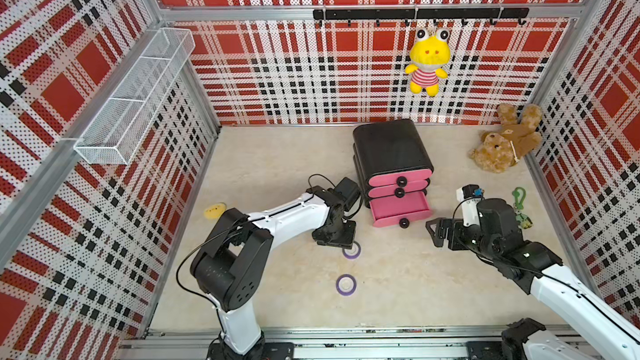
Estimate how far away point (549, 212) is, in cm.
102.7
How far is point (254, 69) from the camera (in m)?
1.095
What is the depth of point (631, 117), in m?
0.787
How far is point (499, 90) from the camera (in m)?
1.170
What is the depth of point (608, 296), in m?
0.870
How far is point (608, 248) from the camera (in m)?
0.862
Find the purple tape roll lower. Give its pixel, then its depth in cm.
(346, 283), 86.6 cm
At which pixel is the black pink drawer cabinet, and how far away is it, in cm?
(394, 163), 92.4 cm
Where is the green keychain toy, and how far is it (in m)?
(520, 192), 1.049 m
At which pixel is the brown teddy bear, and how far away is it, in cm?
(496, 151), 104.5 cm
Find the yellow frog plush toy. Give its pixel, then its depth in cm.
(429, 56), 93.6 cm
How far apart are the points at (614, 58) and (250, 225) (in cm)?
96.8
